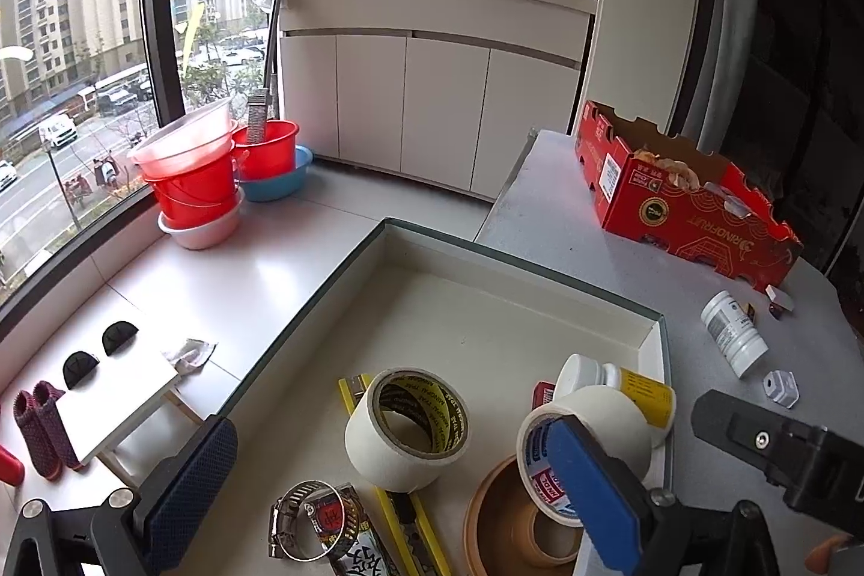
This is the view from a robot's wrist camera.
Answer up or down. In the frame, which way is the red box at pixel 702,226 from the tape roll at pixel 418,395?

Up

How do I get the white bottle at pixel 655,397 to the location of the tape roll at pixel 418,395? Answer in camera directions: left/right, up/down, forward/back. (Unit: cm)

11.4 cm to the left, 0.3 cm up, 2.5 cm forward

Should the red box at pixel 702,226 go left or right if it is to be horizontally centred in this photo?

Left

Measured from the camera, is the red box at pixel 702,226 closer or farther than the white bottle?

Farther

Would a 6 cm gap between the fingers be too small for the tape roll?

No

